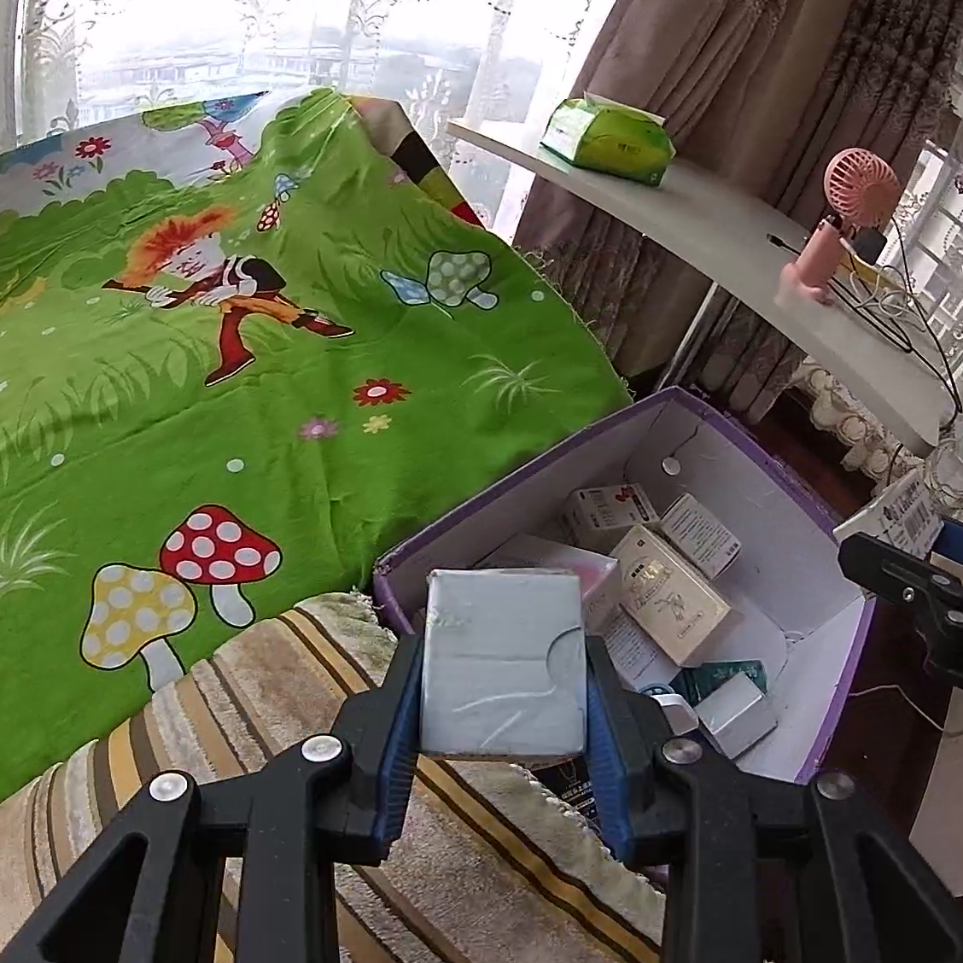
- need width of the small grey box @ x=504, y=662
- 34 millimeters
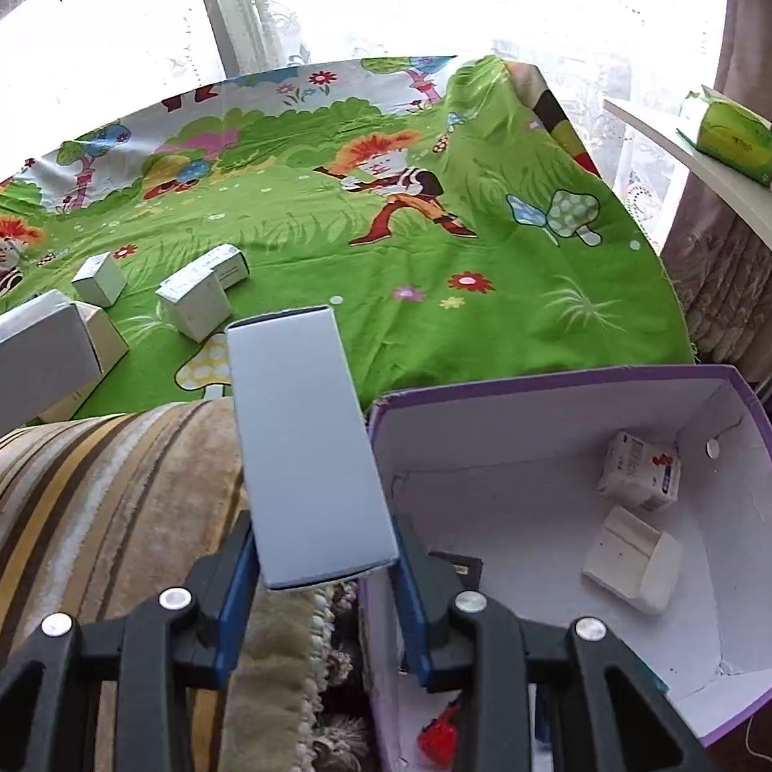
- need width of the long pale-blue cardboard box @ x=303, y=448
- 35 millimeters
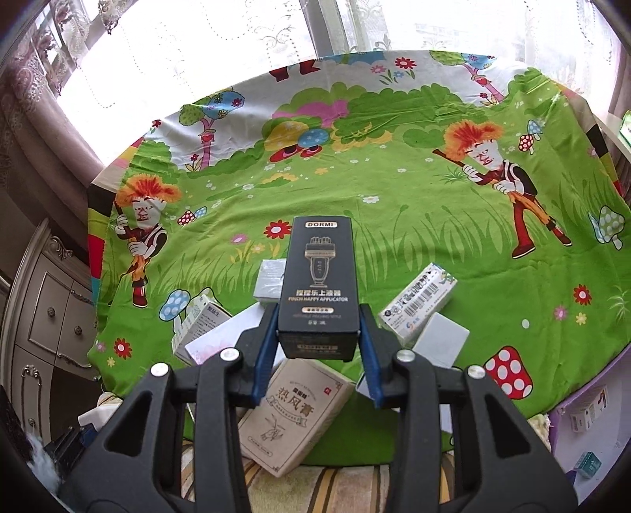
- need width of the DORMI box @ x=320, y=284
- 37 millimeters
